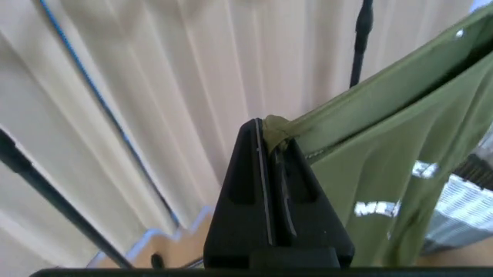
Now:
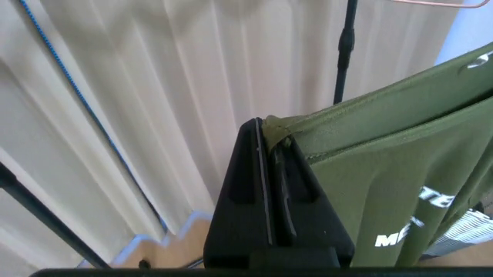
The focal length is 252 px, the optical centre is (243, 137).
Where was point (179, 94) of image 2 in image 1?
[191, 83]
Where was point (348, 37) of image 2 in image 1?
[367, 16]
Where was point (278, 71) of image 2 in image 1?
[290, 59]
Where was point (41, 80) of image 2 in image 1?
[53, 69]
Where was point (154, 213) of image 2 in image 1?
[166, 207]
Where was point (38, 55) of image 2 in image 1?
[50, 42]
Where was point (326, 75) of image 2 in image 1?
[339, 63]
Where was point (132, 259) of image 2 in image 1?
[144, 253]
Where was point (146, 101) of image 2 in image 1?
[157, 92]
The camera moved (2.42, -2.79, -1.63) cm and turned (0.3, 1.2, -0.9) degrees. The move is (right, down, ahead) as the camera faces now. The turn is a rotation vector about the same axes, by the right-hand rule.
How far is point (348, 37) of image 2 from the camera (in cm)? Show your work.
In image 1: (367, 16)
Lens distortion: small
Without the rotation = (367, 16) rotated by (-0.3, -1.2, 0.9) degrees = (362, 21)
Parallax in y = 21 - 37 = -16 px
Pixels from centre = 21 - 137 = -116 px
Depth = (focal length * move down - pixels from centre * move ahead) / parallax = (252 * (-2.79) - (-116) * (-1.63)) / (-16) = (-703.08 - 189.08) / (-16) = -892.16 / (-16) = 55.8 cm
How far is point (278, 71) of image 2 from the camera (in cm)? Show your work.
In image 1: (290, 59)
Lens distortion: small
Without the rotation = (290, 59) rotated by (-0.3, -1.2, 0.9) degrees = (286, 61)
Parallax in y = 61 - 71 = -10 px
Pixels from centre = 61 - 137 = -76 px
Depth = (focal length * move down - pixels from centre * move ahead) / parallax = (252 * (-2.79) - (-76) * (-1.63)) / (-10) = (-703.08 - 123.88) / (-10) = -826.96 / (-10) = 82.7 cm
